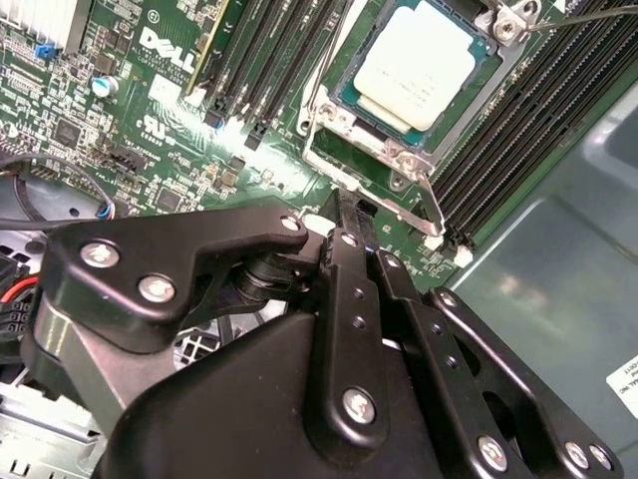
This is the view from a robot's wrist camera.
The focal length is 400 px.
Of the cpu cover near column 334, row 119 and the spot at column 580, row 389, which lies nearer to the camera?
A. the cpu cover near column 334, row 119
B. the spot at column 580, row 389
B.

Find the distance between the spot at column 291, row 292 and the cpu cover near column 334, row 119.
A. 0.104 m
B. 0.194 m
A.

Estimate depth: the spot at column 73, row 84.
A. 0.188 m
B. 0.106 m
A.

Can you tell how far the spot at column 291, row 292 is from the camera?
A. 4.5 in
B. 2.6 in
A.

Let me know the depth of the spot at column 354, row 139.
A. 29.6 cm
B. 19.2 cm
B.

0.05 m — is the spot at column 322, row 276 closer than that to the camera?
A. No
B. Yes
A.

